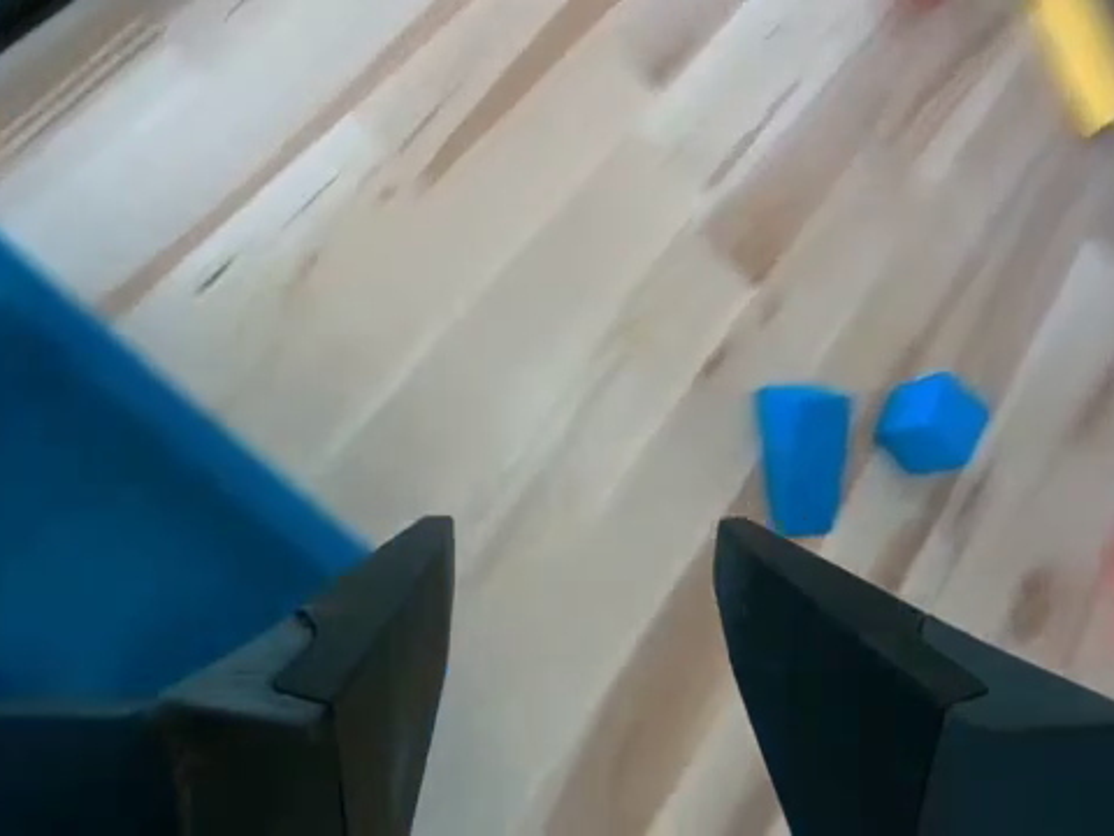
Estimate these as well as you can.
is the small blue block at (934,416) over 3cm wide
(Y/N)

Y

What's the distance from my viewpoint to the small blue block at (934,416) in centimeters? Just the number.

31.8

